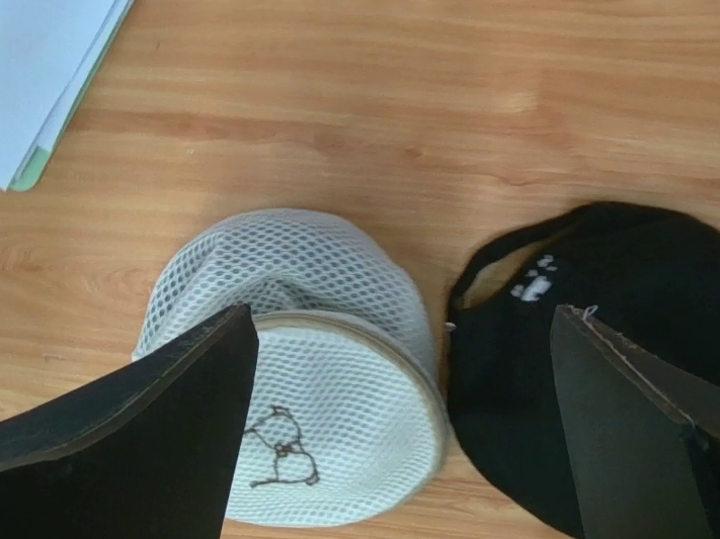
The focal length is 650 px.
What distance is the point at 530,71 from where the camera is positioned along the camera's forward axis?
1.186 feet

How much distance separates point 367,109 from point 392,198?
0.054 metres

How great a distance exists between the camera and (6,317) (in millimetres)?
420

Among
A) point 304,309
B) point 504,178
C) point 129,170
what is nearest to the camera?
point 304,309

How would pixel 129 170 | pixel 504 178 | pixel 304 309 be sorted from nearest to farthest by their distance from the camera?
pixel 304 309 → pixel 504 178 → pixel 129 170

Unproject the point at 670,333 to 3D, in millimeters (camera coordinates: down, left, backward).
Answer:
(31, -153, -311)

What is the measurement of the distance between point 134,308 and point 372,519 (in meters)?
0.193

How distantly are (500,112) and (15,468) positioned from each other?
1.115 feet

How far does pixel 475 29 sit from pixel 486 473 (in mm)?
247

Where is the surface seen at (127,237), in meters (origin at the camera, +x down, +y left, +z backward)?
(-0.020, 0.140, -0.404)

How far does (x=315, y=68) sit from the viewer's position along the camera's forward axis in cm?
37.8

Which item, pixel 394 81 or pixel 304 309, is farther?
pixel 394 81

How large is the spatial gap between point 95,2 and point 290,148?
14.6cm

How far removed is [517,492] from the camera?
34.7cm

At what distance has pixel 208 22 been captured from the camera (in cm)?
38.5

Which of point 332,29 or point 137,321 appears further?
point 137,321

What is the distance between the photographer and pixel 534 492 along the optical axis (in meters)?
0.344

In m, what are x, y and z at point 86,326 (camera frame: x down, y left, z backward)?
(0.035, 0.167, -0.413)

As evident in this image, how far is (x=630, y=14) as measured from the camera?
1.151ft

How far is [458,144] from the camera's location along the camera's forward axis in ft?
1.217

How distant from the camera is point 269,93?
383mm

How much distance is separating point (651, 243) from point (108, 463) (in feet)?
0.953

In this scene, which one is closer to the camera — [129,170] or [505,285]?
[505,285]
